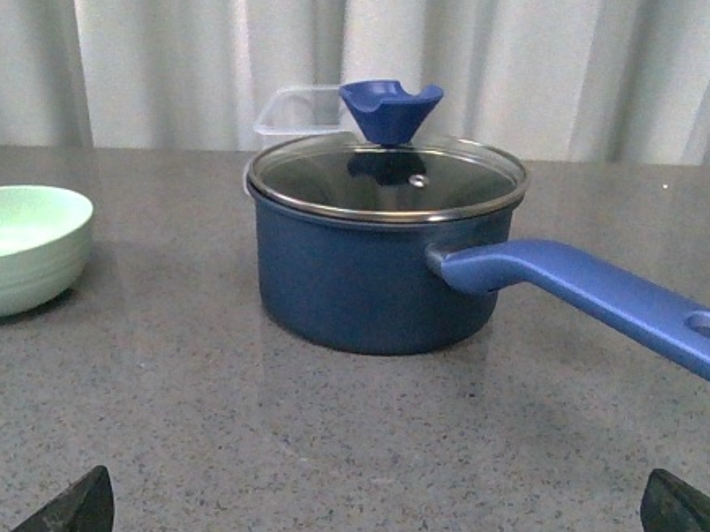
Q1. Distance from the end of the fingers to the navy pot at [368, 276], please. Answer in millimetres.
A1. Approximately 263 millimetres.

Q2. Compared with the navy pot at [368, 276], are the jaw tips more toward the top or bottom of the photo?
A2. Bottom.

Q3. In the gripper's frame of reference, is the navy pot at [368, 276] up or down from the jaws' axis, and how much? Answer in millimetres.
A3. 78 millimetres down.

